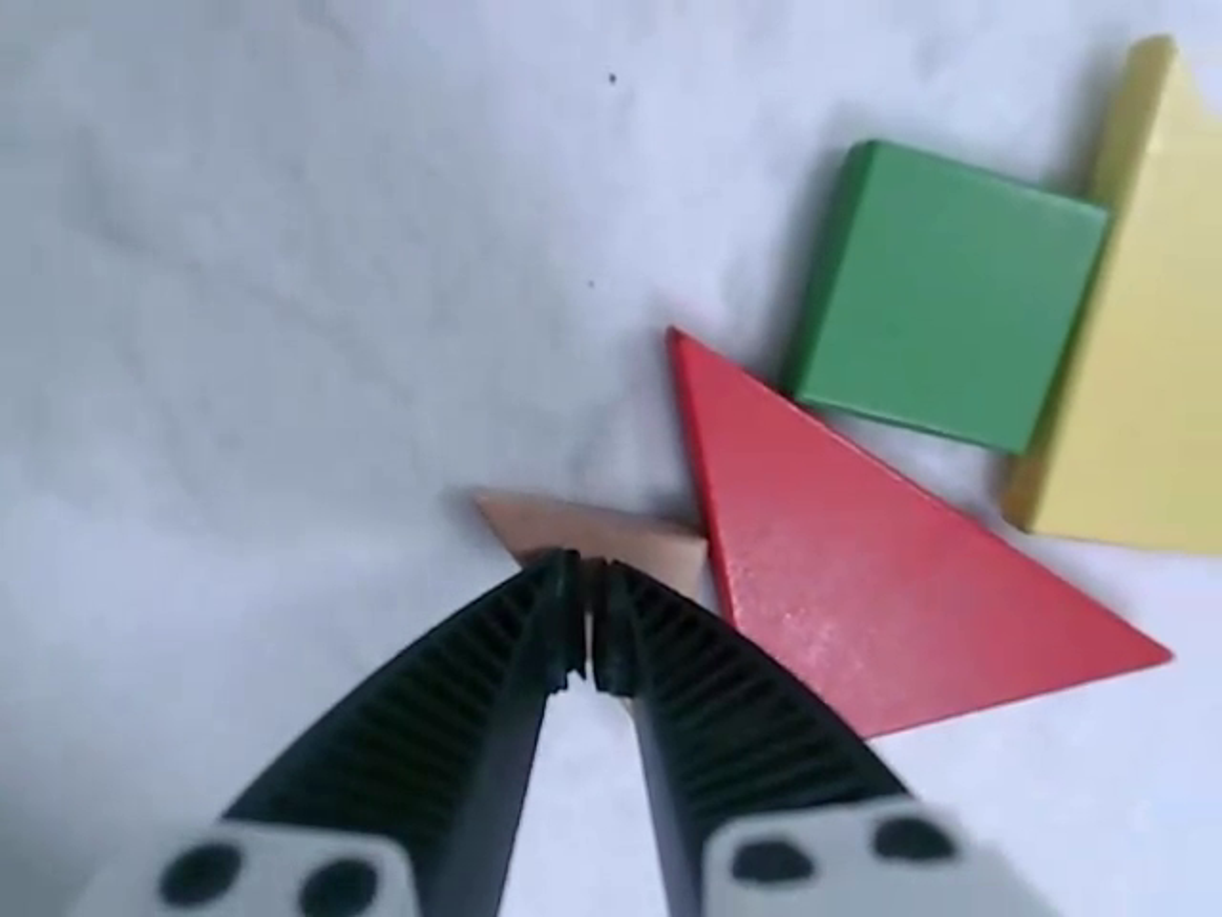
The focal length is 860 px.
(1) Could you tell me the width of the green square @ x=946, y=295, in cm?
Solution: Around 3.6 centimetres, I'd say.
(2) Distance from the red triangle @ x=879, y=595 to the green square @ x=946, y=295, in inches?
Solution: About 1.7 inches apart.
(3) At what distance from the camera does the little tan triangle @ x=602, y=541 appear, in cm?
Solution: About 12.4 centimetres.
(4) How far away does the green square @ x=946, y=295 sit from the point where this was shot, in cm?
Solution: 11.4 centimetres from the camera.
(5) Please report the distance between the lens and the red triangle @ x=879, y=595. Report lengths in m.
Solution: I'd say 0.127 metres.
